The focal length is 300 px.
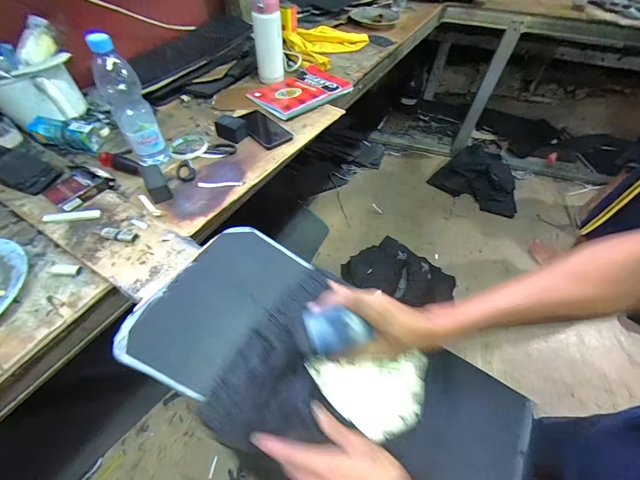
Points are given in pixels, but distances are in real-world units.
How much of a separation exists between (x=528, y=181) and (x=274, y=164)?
1.754 meters

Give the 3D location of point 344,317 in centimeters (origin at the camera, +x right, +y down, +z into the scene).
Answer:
(2.8, 8.9, 34.2)

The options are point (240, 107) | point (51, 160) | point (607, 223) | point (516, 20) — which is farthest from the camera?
point (516, 20)

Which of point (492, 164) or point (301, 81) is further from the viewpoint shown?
point (492, 164)

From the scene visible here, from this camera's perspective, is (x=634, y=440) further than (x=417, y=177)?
No

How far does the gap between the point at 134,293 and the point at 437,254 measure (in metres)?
1.341

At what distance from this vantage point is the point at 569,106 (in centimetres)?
191.9

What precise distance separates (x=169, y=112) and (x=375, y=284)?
35.04 inches

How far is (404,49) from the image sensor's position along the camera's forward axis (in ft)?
3.798

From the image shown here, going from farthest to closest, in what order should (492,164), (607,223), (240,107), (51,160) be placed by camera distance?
(492,164) > (607,223) > (240,107) > (51,160)

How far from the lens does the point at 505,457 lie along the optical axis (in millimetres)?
339

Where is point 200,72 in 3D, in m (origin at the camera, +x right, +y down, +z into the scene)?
(-0.321, -0.452, 0.801)

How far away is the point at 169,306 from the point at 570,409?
57.68 inches

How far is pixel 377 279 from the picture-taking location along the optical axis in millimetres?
1183

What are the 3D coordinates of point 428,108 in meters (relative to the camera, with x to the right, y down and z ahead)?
(0.763, -0.928, 2.100)

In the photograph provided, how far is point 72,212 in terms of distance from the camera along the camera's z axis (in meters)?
0.525

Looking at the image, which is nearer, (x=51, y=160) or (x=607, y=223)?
(x=51, y=160)

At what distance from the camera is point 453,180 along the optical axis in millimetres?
1685

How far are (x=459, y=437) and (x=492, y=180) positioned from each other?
1.669 meters

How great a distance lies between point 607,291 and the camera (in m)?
0.314

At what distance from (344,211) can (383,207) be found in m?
0.220

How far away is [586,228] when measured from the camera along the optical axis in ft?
3.883

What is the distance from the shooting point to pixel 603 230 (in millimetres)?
1179
